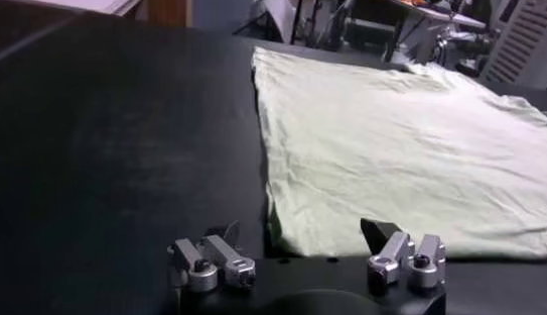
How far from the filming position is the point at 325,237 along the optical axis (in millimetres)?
254

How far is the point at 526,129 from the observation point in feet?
1.722

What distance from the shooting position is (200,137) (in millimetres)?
346

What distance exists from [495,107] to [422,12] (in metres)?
1.193

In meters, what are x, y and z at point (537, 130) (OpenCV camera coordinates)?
(0.443, -0.044, 0.529)

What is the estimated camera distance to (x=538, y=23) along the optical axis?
4.041ft

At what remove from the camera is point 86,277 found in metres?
0.203

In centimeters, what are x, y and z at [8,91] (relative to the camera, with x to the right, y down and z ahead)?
(-27.5, -6.9, 35.2)

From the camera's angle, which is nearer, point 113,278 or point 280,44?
point 113,278

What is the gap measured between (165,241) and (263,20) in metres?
3.811

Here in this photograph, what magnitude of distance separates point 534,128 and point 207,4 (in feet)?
14.439

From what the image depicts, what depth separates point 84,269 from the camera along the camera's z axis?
0.207 m

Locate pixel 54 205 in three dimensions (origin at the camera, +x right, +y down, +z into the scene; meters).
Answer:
(-0.155, 0.034, 0.241)

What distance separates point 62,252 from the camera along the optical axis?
0.698 feet

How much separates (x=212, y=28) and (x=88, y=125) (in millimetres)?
3416

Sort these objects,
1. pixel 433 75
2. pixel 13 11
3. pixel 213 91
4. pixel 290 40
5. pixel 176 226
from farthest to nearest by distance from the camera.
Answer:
pixel 290 40 → pixel 433 75 → pixel 13 11 → pixel 213 91 → pixel 176 226

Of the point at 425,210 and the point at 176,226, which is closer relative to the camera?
the point at 176,226

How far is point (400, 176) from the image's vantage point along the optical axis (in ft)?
1.135

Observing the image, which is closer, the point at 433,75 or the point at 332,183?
the point at 332,183

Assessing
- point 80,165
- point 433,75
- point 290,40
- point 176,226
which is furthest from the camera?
point 290,40

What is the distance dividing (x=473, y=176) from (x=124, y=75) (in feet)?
1.459

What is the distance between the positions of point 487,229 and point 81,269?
1.056 feet

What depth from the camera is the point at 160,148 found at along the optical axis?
1.043 ft
